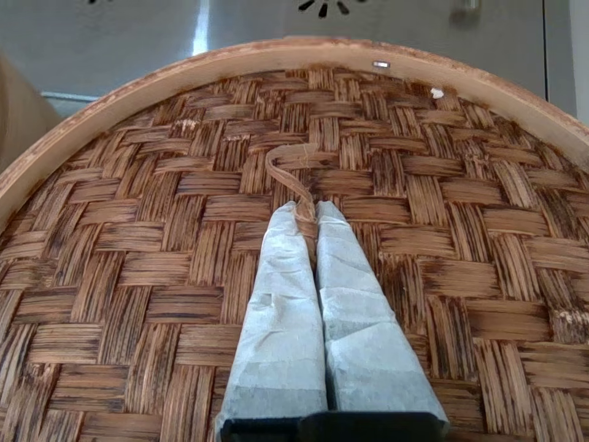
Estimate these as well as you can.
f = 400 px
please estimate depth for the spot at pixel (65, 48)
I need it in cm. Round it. 42 cm
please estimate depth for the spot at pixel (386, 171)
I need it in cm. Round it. 16 cm
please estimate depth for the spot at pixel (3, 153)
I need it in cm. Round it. 21 cm
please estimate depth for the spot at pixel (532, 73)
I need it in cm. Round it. 35 cm
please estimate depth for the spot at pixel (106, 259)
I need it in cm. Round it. 15 cm
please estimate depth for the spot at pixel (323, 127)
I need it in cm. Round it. 18 cm
